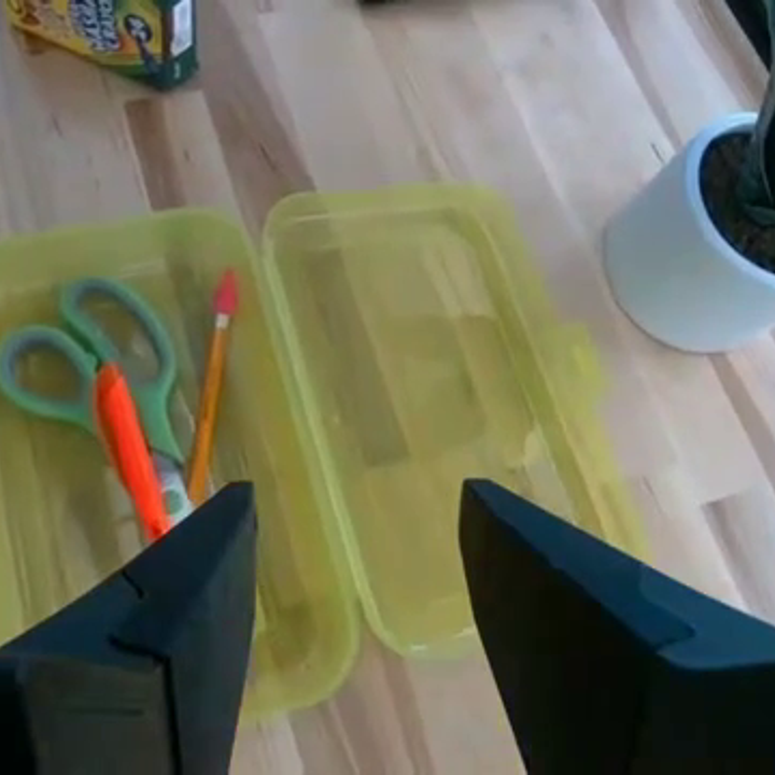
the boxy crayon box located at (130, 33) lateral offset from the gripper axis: left by 9.9 cm
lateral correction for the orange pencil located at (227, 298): left
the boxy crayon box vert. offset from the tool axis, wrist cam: up by 10.2 cm
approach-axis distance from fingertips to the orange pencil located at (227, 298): 23.9 cm
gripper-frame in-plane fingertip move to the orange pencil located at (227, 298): left by 4.8 cm and down by 2.2 cm
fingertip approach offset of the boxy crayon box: 29.8 cm
